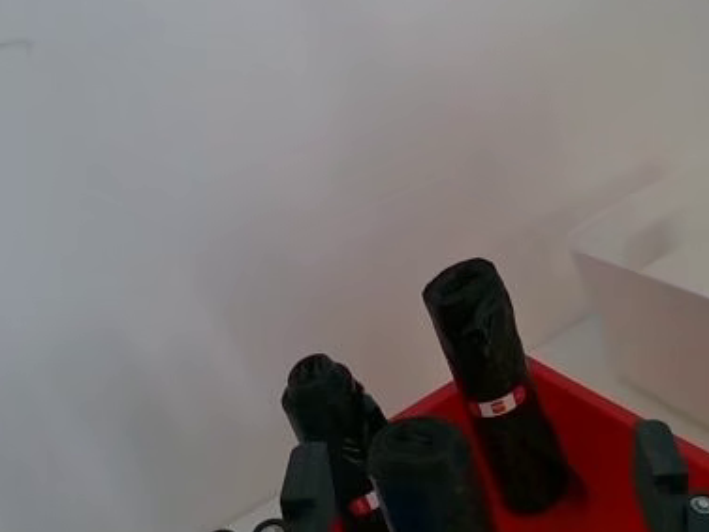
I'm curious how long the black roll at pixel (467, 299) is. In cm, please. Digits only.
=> 15.7
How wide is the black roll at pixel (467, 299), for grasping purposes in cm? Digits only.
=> 3.7
